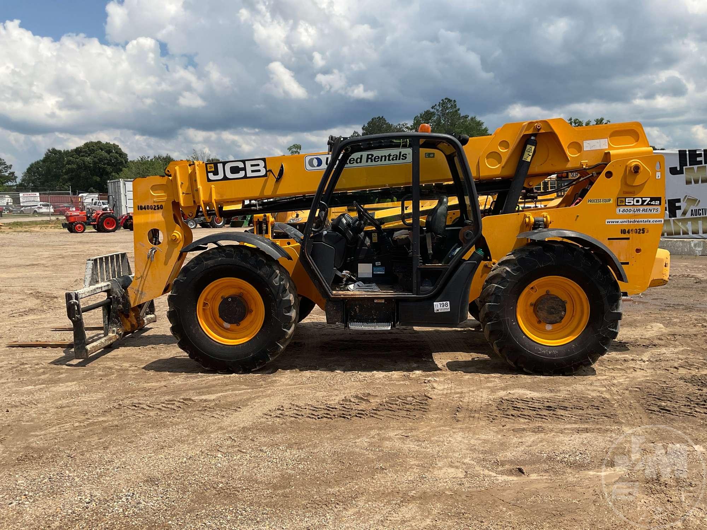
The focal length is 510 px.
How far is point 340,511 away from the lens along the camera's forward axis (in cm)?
286

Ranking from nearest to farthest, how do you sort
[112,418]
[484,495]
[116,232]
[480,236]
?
[484,495]
[112,418]
[480,236]
[116,232]

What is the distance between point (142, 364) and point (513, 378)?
12.6 ft

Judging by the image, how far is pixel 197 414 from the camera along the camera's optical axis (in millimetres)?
4188

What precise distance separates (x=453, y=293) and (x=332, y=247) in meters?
1.31

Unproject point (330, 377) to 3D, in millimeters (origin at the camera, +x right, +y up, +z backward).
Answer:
(-223, -1105, -5027)

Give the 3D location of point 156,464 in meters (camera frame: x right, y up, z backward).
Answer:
(-1.30, -1.31, -3.39)

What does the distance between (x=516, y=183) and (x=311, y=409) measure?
10.2 feet

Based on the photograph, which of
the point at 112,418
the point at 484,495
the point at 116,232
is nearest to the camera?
the point at 484,495

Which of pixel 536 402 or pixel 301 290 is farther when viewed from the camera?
pixel 301 290

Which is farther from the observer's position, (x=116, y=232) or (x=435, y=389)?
(x=116, y=232)

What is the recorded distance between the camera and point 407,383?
482 cm

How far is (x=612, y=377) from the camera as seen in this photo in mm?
4910

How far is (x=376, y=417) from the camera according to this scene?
407 cm

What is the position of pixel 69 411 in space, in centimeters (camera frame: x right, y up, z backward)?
(-237, -122, -429)

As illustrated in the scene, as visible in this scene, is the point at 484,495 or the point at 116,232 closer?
the point at 484,495

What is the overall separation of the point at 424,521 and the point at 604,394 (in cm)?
250

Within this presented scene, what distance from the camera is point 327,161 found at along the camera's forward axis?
5.60 meters

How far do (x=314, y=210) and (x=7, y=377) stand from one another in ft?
11.5

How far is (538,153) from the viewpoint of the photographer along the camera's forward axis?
5.40 meters

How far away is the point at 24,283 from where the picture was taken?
11297 mm

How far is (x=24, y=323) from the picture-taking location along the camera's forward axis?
7695 millimetres

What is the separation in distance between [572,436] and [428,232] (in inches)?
95.0
